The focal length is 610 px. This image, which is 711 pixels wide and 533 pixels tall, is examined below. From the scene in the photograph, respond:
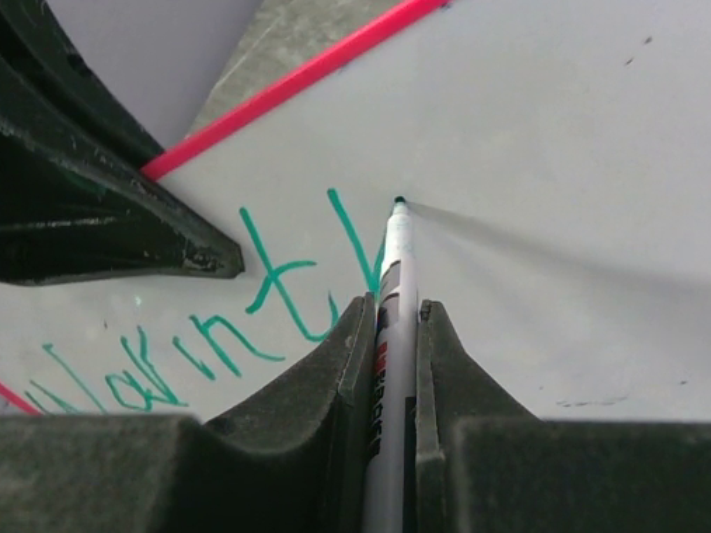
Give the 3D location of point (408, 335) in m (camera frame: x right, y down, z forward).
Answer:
(0.011, 0.014, 0.128)

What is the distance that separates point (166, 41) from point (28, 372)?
0.489m

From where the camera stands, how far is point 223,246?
8.45 inches

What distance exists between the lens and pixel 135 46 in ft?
2.177

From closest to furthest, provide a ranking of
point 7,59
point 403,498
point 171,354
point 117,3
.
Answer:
point 403,498 → point 7,59 → point 171,354 → point 117,3

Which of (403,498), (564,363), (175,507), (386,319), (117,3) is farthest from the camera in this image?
(117,3)

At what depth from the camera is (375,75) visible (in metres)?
0.168

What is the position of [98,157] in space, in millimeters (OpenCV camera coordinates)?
(-79, -34, 197)

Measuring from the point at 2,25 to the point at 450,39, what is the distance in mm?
131

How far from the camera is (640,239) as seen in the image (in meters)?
0.181

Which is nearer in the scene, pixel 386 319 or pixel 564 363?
pixel 386 319

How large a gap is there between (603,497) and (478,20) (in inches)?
5.66

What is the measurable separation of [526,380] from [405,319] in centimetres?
11.5

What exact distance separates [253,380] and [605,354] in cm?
14.3

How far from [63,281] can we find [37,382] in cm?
10.1

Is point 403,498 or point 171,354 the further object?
point 171,354

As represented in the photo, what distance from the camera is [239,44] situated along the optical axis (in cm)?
73.6

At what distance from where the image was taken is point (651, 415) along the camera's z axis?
9.02 inches

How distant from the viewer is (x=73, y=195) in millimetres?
204

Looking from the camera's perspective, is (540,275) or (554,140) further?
(540,275)

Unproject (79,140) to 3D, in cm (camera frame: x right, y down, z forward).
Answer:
(-8.4, -3.9, 19.4)

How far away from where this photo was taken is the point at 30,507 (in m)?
0.035

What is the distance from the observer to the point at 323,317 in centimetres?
23.3
